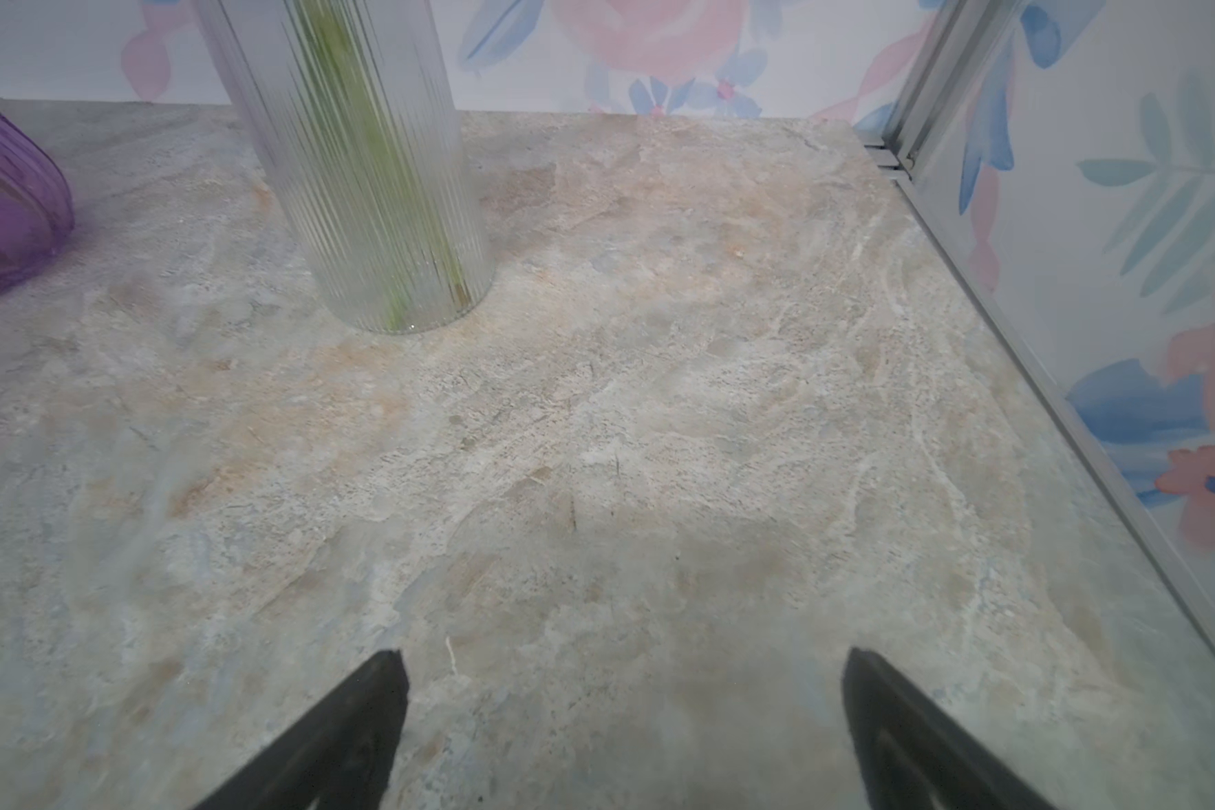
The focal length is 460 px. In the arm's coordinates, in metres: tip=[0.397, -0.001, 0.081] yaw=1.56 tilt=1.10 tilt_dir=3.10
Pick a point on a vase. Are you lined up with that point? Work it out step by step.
Vase: pixel (332, 70)
Spot straight below the gripper: (606, 713)
Error right in the picture: about -0.105 m
Error up in the picture: about 0.176 m
Picture right, in the arm's axes = (cos(yaw), sin(yaw)) = (cos(1.56), sin(1.56)) = (0.011, 1.000)
Picture up, in the arm's axes = (-sin(yaw), cos(yaw)) = (-1.000, 0.011)
Move = error right * picture right + error up * picture up = -0.105 * (0.011, 1.000) + 0.176 * (-1.000, 0.011) = (-0.177, -0.103) m
New position = tip + move = (0.397, -0.001) + (-0.177, -0.103) = (0.220, -0.104) m
Length of the move = sqrt((-0.177)^2 + (-0.103)^2) = 0.205 m
Lined up (within 0.02 m)? 0.205 >= 0.02, so no
